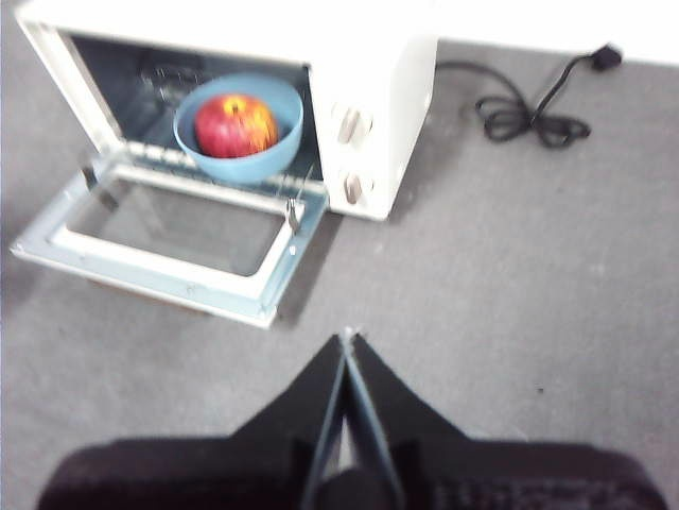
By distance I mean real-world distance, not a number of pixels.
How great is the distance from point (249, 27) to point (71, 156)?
363 mm

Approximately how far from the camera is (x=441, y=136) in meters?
0.62

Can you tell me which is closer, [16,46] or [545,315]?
[545,315]

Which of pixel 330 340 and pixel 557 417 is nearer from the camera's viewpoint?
pixel 330 340

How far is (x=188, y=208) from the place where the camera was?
569 mm

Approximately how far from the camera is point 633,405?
406 mm

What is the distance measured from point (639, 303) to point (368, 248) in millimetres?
269

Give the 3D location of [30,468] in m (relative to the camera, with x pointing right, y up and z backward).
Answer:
(-0.268, -0.181, -0.403)

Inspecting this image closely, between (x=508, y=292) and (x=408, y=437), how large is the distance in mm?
425

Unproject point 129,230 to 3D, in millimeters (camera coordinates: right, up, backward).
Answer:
(-251, 27, -552)

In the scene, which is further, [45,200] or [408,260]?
[45,200]

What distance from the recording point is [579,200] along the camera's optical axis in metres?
0.54

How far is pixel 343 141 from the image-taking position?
41.2cm

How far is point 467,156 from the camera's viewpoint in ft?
1.94

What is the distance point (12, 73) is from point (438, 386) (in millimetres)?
795

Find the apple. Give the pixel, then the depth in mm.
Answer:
[234,125], 422 mm

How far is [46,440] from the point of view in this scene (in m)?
0.42

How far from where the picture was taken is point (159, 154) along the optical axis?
1.824 ft
